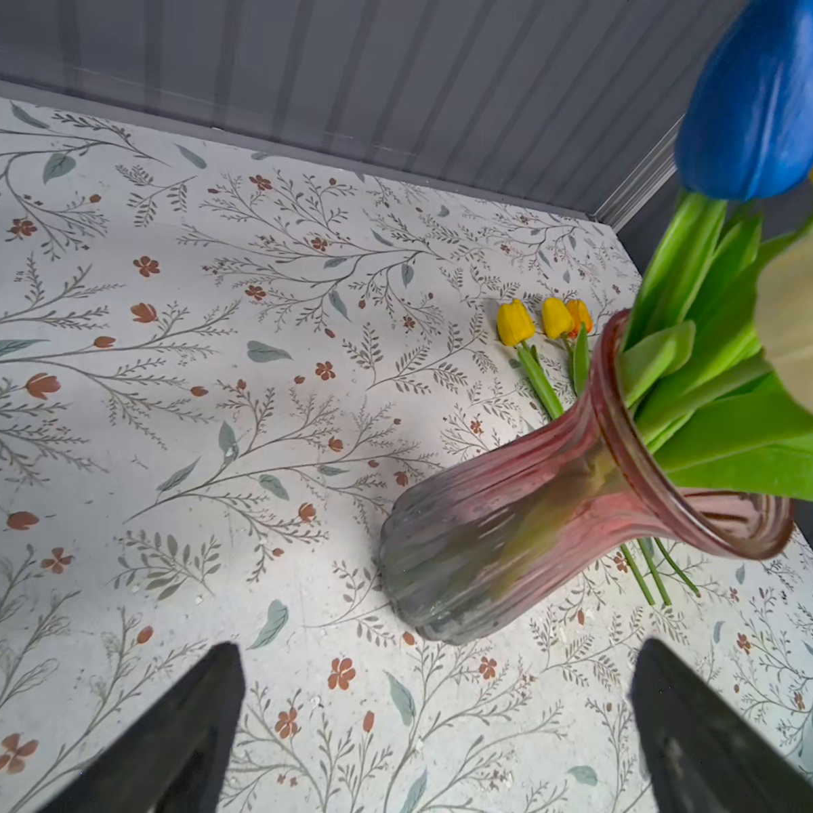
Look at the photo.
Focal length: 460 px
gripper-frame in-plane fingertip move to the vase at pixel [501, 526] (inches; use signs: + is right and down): 1.3, 2.5
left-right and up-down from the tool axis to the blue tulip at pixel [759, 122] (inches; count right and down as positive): 2.8, -3.7
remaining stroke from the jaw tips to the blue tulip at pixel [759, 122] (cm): 5.4
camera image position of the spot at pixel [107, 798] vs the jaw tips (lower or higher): lower
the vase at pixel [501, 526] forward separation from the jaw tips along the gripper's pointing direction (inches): 4.5
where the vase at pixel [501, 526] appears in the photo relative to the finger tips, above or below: above
